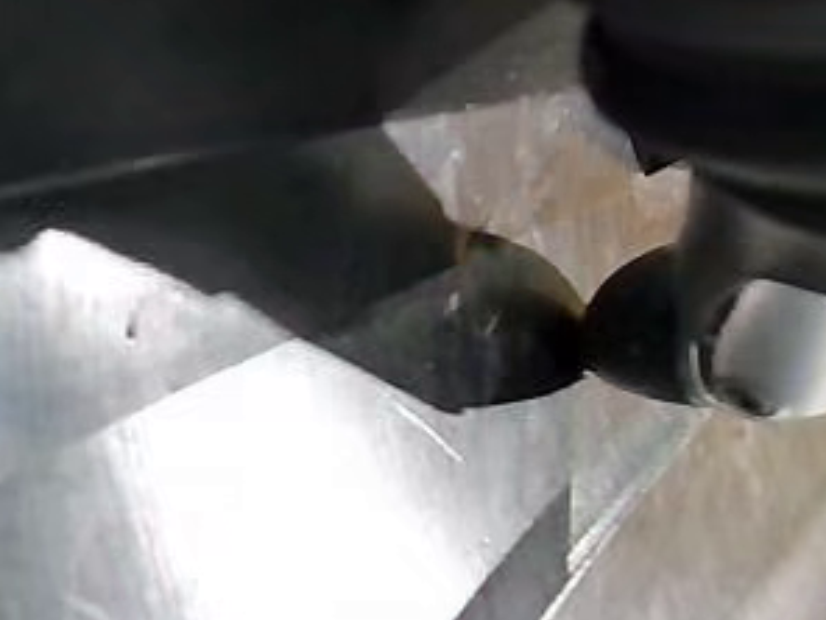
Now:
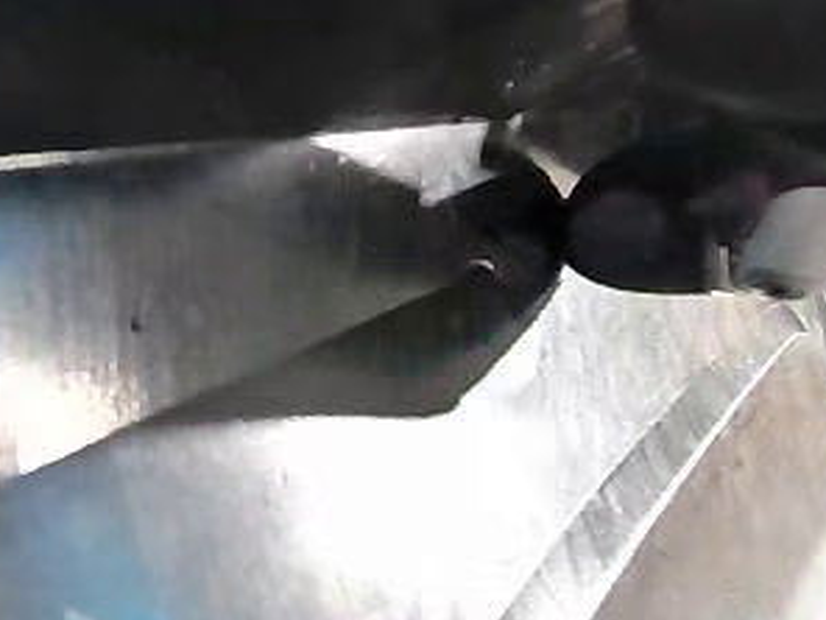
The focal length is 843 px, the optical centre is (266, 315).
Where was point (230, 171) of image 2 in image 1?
moved
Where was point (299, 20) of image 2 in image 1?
on the gripper
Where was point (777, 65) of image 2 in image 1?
on the gripper
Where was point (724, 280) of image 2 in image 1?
on the gripper
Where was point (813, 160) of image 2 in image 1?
on the gripper
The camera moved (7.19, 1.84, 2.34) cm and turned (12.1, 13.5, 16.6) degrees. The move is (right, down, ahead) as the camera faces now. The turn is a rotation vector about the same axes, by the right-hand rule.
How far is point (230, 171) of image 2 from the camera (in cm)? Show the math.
Same point in image 1: it moved, so can't triangulate
Depth ≈ 7.5 cm
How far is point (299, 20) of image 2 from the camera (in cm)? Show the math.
Same point in image 1: it moves with the camera, so can't triangulate
Depth ≈ 6.5 cm
